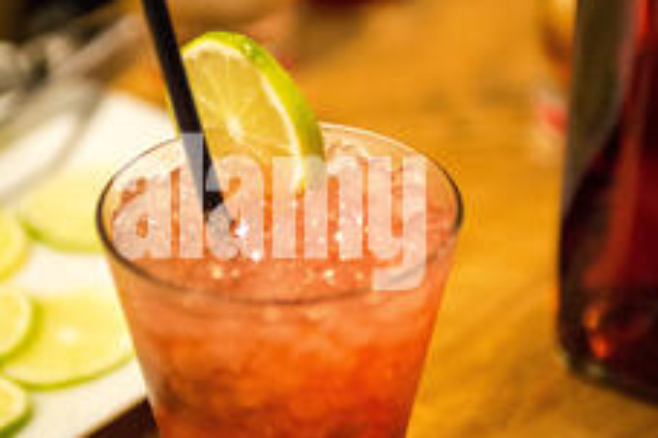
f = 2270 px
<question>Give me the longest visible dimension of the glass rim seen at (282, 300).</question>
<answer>about 81 millimetres</answer>
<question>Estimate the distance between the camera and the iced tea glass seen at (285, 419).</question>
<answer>about 521 millimetres</answer>
